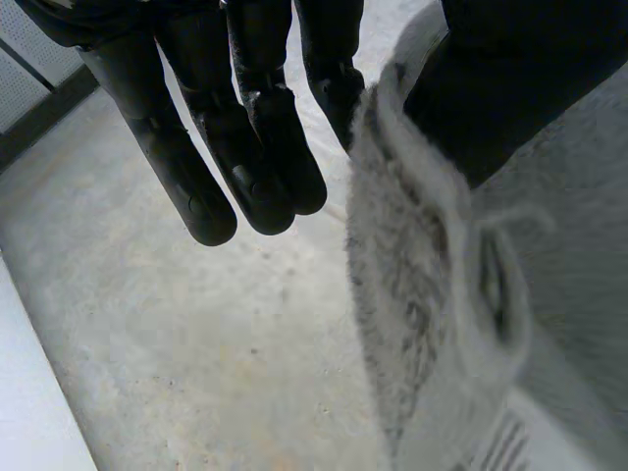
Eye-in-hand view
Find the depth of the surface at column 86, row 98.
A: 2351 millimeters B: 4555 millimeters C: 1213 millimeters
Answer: C
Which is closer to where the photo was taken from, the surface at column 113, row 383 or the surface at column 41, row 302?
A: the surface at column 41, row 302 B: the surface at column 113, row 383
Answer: B
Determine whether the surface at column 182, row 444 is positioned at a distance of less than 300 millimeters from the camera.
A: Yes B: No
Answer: B
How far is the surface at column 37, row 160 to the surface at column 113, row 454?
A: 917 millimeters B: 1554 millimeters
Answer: A
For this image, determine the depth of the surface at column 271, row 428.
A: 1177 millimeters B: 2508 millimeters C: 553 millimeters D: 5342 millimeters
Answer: C
